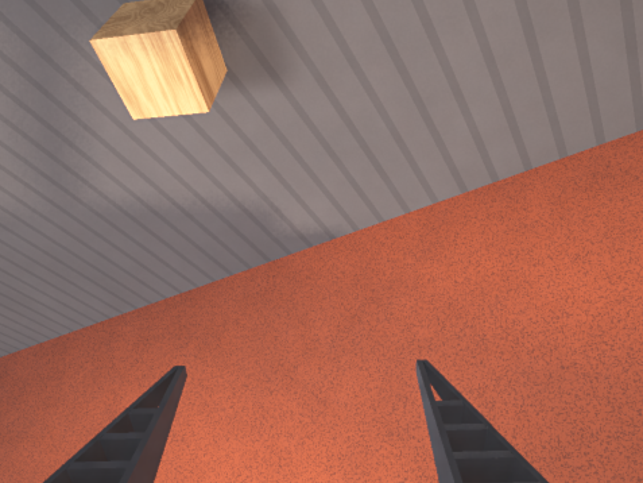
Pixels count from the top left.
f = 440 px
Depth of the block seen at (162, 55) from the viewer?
about 14.2 cm
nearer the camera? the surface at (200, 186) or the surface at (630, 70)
the surface at (630, 70)
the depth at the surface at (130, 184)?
about 22.7 cm
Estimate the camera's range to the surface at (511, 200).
about 55.6 cm
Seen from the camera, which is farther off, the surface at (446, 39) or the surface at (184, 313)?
the surface at (184, 313)
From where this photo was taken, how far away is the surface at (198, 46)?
about 15.1 cm
